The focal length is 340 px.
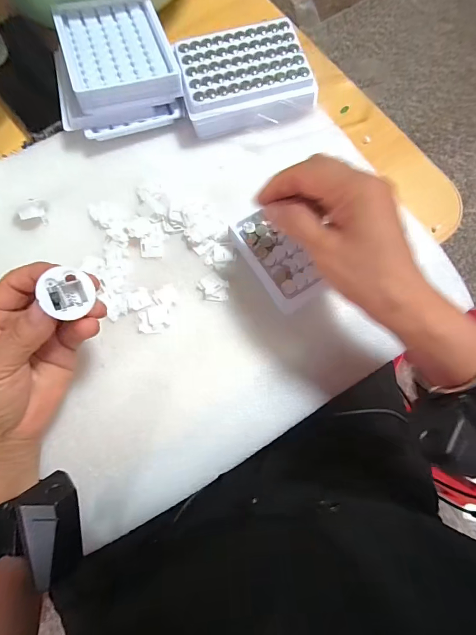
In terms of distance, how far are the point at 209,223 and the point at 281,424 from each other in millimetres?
197

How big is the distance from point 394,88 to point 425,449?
61.53 inches

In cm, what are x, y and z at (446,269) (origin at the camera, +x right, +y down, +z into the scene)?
(19.7, -4.5, 32.5)

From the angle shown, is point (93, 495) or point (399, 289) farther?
point (93, 495)

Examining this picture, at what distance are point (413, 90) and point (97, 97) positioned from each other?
1.453 metres

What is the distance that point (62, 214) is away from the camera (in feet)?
1.101

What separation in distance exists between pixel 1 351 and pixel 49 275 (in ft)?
0.181

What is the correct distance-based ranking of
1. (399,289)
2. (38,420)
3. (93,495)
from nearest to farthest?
1. (399,289)
2. (38,420)
3. (93,495)

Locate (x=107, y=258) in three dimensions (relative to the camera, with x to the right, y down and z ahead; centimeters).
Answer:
(-12.2, -5.5, 32.2)

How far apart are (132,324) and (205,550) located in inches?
9.83

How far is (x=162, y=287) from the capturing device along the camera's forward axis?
0.316 meters

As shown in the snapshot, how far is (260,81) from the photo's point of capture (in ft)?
1.092

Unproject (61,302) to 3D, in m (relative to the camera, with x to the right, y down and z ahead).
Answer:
(-0.109, -0.009, 0.211)

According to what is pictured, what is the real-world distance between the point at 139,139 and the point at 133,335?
21.1cm

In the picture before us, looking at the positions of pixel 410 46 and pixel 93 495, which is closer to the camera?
pixel 93 495

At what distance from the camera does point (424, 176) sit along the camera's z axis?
35.2 cm

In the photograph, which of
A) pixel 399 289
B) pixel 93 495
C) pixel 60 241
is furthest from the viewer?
pixel 60 241

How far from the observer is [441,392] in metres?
0.229

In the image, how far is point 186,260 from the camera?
324mm

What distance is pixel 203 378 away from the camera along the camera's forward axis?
0.299 m

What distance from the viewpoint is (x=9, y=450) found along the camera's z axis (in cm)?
23.4

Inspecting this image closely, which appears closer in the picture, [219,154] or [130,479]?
[130,479]

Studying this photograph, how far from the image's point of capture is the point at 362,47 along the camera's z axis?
137.4cm
